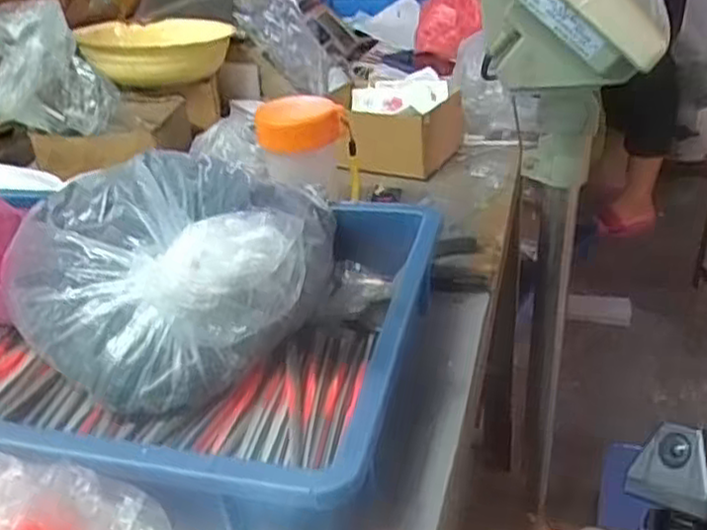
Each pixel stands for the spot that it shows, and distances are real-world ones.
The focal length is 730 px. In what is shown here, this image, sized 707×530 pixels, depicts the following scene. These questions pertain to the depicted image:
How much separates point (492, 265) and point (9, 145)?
886mm

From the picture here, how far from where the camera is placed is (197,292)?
38.6 cm

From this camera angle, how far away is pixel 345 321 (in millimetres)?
515

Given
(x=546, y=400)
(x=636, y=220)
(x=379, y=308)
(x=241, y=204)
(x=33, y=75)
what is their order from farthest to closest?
(x=636, y=220) → (x=546, y=400) → (x=33, y=75) → (x=379, y=308) → (x=241, y=204)

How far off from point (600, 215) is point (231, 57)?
112.0 cm

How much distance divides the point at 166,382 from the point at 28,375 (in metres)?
0.12

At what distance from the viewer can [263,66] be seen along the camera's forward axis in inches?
41.08

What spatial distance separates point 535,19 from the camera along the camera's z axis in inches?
22.81

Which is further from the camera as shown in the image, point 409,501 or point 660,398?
point 660,398

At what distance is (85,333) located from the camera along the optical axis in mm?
401

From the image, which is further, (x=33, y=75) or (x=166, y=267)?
(x=33, y=75)

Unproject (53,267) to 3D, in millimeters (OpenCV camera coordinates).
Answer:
(-168, 2, 417)

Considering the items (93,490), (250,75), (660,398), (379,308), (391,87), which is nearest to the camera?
(93,490)

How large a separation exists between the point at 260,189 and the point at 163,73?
1.830 feet

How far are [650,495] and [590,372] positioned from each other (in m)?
1.45

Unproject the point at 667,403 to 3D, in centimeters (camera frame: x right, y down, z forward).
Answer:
(59.7, 26.4, 136.1)

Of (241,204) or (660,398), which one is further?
(660,398)

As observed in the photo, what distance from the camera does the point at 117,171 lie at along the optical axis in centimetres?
48.6

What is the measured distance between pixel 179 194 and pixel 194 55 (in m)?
0.55

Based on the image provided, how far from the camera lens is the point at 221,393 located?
0.41 meters

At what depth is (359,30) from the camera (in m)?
1.38

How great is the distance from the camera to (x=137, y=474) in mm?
364

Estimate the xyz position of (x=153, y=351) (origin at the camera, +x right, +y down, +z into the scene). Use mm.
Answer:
(-107, 47, 397)
